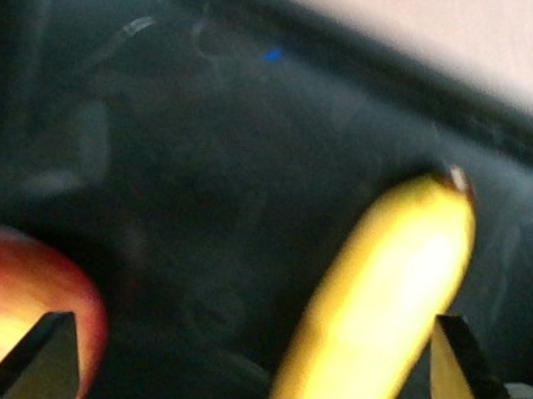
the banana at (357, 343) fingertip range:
5cm
